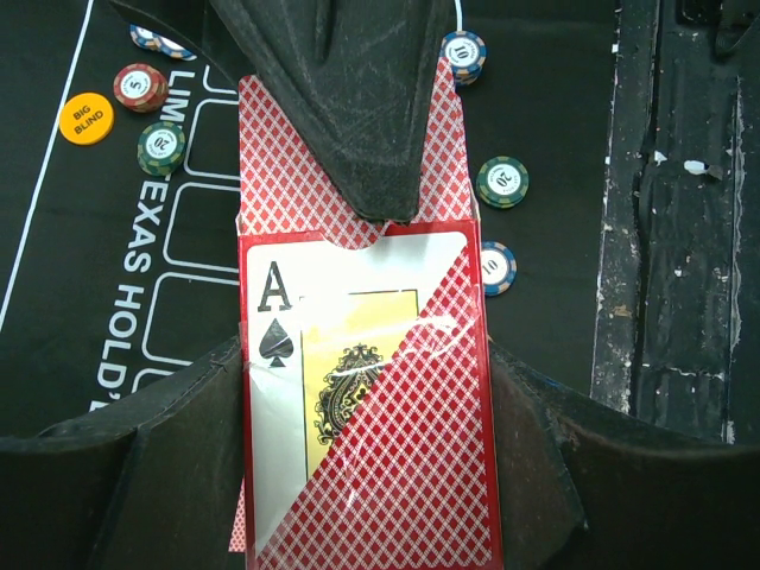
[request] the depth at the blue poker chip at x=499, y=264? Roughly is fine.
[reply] The scene depth at the blue poker chip at x=499, y=264 is 35 cm.
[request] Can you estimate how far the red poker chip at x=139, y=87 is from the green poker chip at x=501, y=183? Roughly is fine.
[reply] Measured point to point, the green poker chip at x=501, y=183 and the red poker chip at x=139, y=87 are 32 cm apart.
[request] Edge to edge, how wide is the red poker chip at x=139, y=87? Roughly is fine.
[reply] A grasp on the red poker chip at x=139, y=87 requires a jaw opening of about 4 cm.
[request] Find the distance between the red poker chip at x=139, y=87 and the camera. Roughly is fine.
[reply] Seen from the camera, the red poker chip at x=139, y=87 lies at a depth of 39 cm.
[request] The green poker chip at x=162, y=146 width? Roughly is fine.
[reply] Width-wise, the green poker chip at x=162, y=146 comes in at 4 cm.
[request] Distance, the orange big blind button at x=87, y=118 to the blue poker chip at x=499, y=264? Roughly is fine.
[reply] A string stretched from the orange big blind button at x=87, y=118 to the blue poker chip at x=499, y=264 would measure 38 cm.
